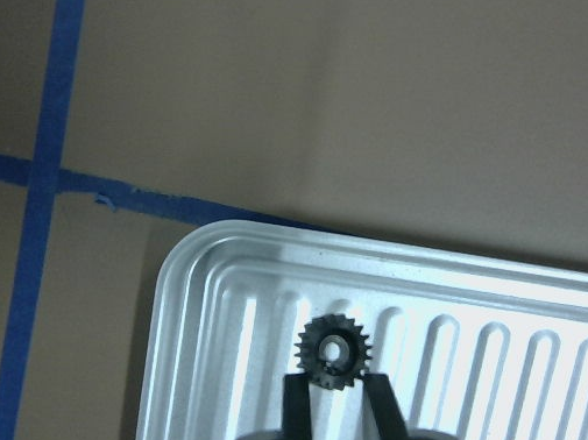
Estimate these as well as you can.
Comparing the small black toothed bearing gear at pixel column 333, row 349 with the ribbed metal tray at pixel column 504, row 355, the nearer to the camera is the small black toothed bearing gear.
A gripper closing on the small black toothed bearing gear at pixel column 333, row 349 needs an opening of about 21 millimeters.
